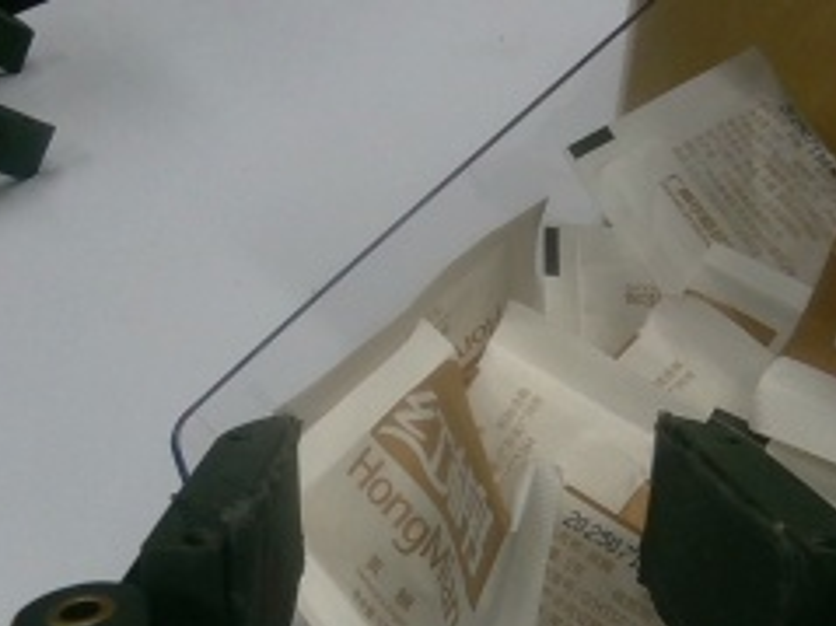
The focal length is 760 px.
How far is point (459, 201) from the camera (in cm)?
14.6
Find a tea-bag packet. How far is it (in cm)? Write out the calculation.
Position in the image: (711, 169)
Opposite edges: (634, 249), (808, 127)
Size in the image = sqrt((808 - 634)^2 + (249 - 127)^2) = 213 px
Physical size: about 4.5 cm
Depth = focal length * physical size / size in the image = 760 * 4.5 / 213 = 16.1 cm
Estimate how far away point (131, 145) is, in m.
0.297
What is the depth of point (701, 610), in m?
0.080
